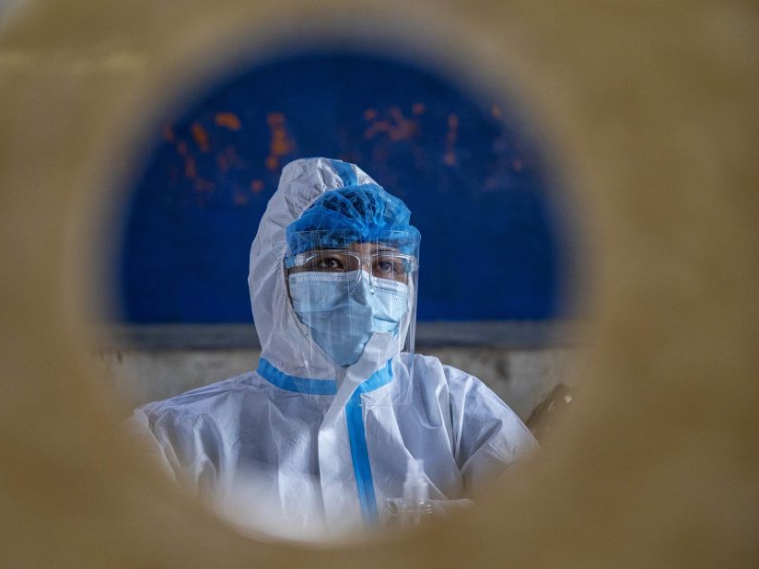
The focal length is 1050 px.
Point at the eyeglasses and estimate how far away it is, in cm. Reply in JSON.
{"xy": [355, 262], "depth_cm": 121.3}
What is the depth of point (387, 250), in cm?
123.9
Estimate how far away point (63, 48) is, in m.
0.602
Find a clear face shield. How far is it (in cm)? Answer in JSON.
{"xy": [358, 307], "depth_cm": 118.6}
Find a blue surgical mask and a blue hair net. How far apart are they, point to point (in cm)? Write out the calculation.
Blue surgical mask: at (347, 309), depth ≈ 119.0 cm
Blue hair net: at (353, 221), depth ≈ 121.1 cm
Gap in the image plane ≈ 10.2 cm
Depth gap = 121.1 - 119.0 = 2.1 cm
Distance = √(gap in the image plane² + depth gap²) = √(10.2² + 2.1²) = 10.4 cm
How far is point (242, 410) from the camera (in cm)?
123.1
